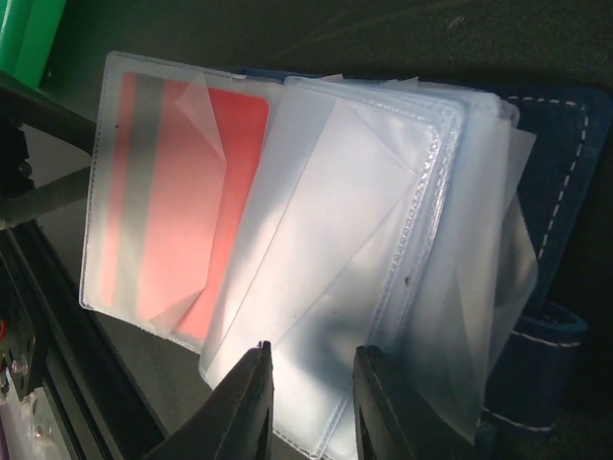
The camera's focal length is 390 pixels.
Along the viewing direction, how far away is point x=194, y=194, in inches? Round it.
It's about 5 in away.
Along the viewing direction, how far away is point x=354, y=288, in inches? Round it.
It's about 3 in away.
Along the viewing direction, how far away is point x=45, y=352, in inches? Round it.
It's about 11 in away.
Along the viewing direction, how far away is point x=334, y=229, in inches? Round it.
It's about 4 in away.
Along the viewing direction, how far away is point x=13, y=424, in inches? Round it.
It's about 13 in away.
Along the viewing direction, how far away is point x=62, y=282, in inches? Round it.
It's about 11 in away.
